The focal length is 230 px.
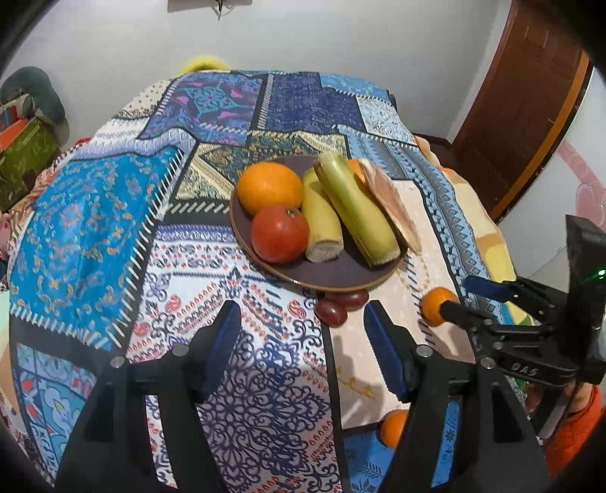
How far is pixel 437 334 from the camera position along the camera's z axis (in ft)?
0.64

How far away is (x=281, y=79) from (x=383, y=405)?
622mm

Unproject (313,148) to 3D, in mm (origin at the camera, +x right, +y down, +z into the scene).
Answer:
(15, -149, 342)

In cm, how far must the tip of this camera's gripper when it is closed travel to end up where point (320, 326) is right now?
6.5

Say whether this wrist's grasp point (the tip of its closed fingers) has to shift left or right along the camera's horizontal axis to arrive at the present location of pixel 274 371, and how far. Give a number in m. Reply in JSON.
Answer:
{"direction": "left", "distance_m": 0.022}

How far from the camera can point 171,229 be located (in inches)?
8.19

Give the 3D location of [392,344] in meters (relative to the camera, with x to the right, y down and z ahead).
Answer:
(0.034, 0.039, 0.079)

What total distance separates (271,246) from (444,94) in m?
2.06

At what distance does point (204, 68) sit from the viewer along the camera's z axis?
33.42 inches

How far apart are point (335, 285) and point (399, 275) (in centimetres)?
8.1

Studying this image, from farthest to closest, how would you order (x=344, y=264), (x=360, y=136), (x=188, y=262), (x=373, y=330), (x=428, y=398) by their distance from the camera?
(x=360, y=136)
(x=344, y=264)
(x=188, y=262)
(x=373, y=330)
(x=428, y=398)

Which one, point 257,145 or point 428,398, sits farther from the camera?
point 257,145

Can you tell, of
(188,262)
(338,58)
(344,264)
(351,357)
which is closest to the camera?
(351,357)

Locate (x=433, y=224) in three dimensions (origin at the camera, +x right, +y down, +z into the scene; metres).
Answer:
(0.177, -0.027, 0.281)

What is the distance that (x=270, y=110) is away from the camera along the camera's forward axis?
388 mm

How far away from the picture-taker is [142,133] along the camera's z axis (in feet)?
0.92

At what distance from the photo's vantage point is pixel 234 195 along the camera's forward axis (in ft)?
0.74

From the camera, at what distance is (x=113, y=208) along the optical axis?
0.19 m

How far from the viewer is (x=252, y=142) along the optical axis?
328 millimetres

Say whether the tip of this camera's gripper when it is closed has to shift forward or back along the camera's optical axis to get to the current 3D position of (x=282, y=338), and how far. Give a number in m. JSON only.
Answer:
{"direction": "forward", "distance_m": 0.041}

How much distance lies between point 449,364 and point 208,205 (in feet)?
0.80

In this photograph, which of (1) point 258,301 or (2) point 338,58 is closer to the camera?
(1) point 258,301

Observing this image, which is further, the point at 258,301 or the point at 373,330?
the point at 258,301

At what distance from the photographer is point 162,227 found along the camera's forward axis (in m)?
0.21

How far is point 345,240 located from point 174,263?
6.64 inches

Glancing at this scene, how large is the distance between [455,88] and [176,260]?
220.0cm

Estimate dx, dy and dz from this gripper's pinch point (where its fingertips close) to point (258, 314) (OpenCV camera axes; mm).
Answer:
(-36, 21, 49)
